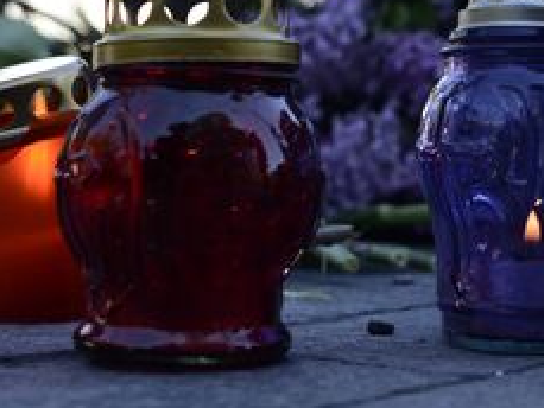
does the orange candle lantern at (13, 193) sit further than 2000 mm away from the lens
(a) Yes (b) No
b
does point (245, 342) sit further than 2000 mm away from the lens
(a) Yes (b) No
b
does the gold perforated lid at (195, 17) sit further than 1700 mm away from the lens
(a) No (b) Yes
a
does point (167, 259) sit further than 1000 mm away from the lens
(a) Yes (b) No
b
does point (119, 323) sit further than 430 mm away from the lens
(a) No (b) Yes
b
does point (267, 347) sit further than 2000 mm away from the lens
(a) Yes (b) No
b
